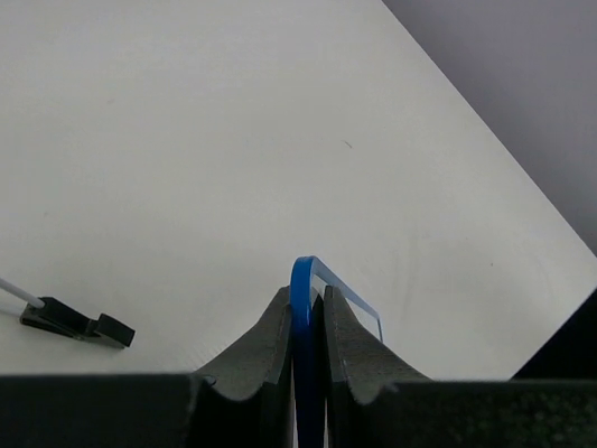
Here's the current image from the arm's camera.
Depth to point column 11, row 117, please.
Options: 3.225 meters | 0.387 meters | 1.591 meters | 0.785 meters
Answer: 0.387 meters
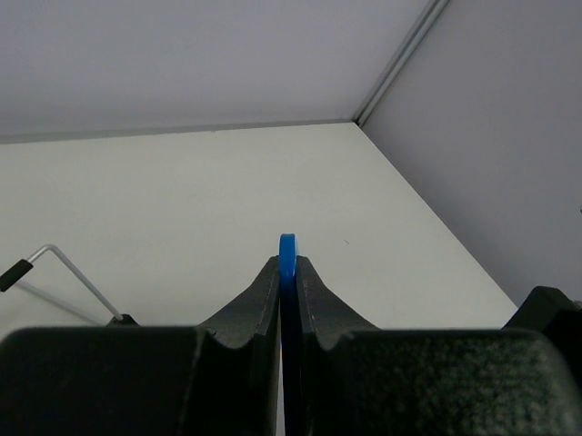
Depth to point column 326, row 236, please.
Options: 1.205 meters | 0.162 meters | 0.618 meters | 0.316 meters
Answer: 0.618 meters
